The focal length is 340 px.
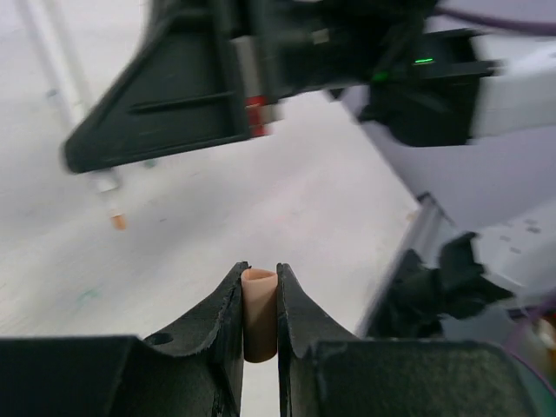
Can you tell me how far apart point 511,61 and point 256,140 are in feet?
1.036

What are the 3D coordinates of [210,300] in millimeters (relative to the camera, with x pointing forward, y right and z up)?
(101, -22, -26)

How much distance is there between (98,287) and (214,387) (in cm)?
25.8

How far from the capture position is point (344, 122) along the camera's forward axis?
64.5 centimetres

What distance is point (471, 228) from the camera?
0.703 meters

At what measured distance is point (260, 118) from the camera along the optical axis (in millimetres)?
174

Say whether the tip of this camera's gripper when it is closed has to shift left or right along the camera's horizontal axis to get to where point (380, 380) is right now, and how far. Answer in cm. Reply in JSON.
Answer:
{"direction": "right", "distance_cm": 1.7}

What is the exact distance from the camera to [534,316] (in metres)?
0.730

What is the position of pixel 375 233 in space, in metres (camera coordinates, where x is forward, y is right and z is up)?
(0.548, 0.149, -0.036)

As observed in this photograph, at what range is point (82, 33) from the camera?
1.228 ft

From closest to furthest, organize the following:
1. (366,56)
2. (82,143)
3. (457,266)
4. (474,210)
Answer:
(82,143) → (366,56) → (457,266) → (474,210)

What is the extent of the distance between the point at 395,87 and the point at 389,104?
13mm

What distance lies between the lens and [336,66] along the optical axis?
0.212 metres

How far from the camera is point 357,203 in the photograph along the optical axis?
55.5 cm

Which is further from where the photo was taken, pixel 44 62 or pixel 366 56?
pixel 44 62

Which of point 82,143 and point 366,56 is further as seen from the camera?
point 366,56

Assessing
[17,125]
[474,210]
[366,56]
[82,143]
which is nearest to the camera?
[82,143]

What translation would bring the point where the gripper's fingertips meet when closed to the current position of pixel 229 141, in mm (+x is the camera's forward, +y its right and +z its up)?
(26, -20, 61)

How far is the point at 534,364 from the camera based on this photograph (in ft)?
2.183

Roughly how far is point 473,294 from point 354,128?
0.381 meters

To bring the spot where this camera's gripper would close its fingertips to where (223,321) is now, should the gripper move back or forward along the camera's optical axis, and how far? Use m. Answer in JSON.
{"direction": "back", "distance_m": 0.064}

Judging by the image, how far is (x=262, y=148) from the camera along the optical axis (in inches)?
18.59

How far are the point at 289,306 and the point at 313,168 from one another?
44.0 centimetres

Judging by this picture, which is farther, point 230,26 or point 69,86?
point 69,86

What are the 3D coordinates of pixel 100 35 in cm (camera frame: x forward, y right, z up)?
(38.8, -21.2, 20.4)

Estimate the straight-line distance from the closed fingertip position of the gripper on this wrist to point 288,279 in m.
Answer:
0.030

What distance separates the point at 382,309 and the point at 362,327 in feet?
0.144
